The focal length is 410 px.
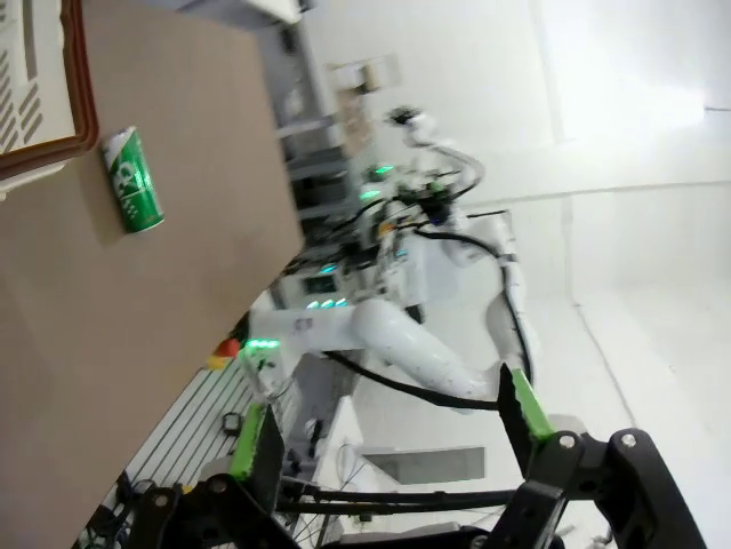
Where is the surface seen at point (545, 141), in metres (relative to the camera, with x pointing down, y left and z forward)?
(-1.501, -1.697, 3.646)

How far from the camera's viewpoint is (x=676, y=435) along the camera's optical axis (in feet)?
7.08

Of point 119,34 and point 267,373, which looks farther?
point 267,373

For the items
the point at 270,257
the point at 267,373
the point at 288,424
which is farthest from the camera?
the point at 288,424

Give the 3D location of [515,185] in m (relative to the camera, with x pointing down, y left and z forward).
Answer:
(-1.104, -1.460, 3.966)

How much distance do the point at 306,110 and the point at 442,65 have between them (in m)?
1.48

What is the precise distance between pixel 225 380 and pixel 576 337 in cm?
352.2

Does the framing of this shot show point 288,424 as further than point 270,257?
Yes

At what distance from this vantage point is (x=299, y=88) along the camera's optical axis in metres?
3.87

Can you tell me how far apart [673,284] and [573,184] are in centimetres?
164.8

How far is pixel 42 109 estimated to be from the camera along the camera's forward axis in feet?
0.60

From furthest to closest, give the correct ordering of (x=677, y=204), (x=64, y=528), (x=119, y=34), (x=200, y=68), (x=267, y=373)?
(x=677, y=204)
(x=267, y=373)
(x=200, y=68)
(x=119, y=34)
(x=64, y=528)

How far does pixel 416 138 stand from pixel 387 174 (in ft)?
2.06

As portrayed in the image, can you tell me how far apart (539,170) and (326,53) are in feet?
8.22

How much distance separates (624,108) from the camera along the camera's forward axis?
3.22 m

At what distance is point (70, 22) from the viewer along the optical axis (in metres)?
0.17

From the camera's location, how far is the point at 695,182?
3.27m

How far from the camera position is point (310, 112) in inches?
161.38

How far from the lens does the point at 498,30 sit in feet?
10.58

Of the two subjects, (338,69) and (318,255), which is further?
(318,255)

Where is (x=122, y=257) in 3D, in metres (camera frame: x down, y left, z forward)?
(-0.047, 0.326, 0.469)

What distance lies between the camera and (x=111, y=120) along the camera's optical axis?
44.2 cm

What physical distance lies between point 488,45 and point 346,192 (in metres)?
2.13
